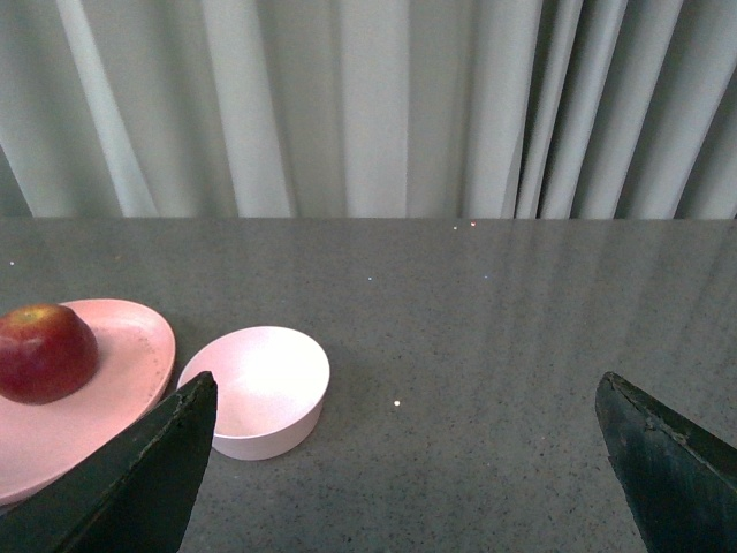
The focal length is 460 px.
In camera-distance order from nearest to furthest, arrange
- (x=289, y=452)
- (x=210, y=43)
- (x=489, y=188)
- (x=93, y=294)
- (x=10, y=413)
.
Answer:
1. (x=289, y=452)
2. (x=10, y=413)
3. (x=93, y=294)
4. (x=210, y=43)
5. (x=489, y=188)

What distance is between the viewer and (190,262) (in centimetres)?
61.4

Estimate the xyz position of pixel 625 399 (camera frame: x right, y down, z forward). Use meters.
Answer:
(0.051, 0.023, 0.090)

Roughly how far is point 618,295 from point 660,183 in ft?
0.799

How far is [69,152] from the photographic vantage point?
708 mm

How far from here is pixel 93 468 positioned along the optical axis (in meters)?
0.069

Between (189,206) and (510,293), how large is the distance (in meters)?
0.515

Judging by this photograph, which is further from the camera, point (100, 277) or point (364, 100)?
point (364, 100)

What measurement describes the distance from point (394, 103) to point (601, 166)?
0.313 metres

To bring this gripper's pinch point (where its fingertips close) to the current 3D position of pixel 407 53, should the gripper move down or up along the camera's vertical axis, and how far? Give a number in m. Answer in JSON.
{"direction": "up", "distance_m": 0.317}

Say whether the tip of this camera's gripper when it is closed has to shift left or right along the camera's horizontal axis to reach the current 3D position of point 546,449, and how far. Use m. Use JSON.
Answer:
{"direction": "right", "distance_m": 0.134}

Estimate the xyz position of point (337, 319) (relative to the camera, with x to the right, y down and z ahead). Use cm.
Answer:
(-3.4, 4.2, 50.9)

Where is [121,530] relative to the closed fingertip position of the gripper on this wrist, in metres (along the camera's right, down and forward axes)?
(-0.045, 0.015, -0.033)

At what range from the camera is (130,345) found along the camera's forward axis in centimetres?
46.7

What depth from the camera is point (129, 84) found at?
2.017ft

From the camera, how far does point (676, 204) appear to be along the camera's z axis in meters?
0.686

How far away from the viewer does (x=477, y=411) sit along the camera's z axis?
399 mm

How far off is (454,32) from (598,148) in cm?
25.9

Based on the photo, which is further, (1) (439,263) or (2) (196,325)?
(1) (439,263)

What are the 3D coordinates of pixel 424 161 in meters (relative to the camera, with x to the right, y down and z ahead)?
(0.081, -0.176, 0.674)

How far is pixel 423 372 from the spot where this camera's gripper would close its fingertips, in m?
0.347

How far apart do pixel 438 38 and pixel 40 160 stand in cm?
61.6

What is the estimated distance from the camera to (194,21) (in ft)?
1.967

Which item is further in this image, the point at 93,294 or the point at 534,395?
the point at 93,294

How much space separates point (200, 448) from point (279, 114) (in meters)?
0.631

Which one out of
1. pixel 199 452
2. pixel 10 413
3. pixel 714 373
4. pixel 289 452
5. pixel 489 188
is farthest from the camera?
pixel 489 188

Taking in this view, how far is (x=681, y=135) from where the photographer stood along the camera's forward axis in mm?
624
